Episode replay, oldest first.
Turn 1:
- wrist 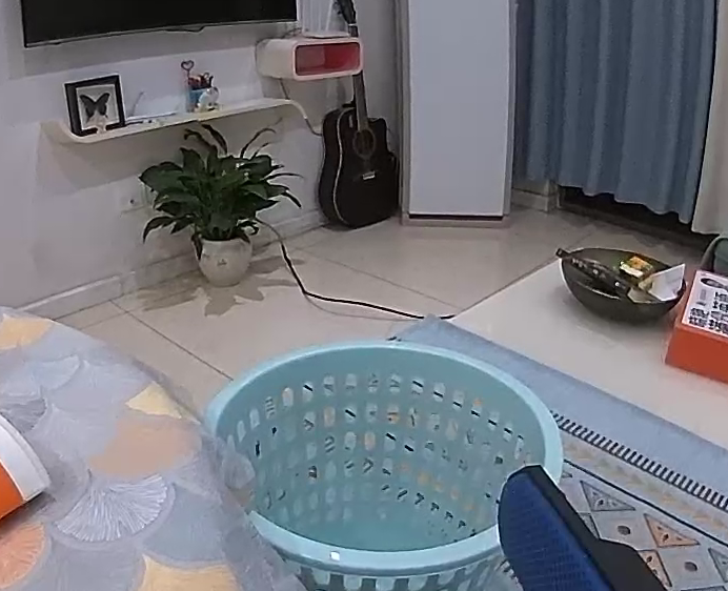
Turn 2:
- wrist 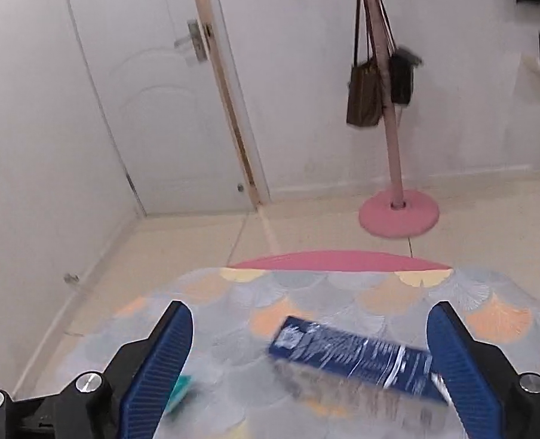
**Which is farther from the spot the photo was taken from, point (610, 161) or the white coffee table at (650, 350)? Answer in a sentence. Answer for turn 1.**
Point (610, 161) is farther.

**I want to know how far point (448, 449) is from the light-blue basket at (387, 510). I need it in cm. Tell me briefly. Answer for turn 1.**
Roughly 9.9 centimeters.

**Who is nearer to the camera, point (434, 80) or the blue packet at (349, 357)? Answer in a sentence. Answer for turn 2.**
It looks like the blue packet at (349, 357) is nearer.

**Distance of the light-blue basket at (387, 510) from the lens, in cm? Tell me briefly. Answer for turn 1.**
Around 61.7 centimeters.

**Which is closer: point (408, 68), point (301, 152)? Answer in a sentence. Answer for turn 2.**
That would be point (408, 68).

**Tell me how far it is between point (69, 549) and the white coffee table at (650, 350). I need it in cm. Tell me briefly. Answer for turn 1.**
Approximately 103.8 centimeters.

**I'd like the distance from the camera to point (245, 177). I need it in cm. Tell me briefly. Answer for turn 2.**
About 185.0 centimeters from the camera.

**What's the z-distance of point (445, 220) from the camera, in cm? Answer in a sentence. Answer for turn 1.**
I'd estimate 282.3 centimeters.

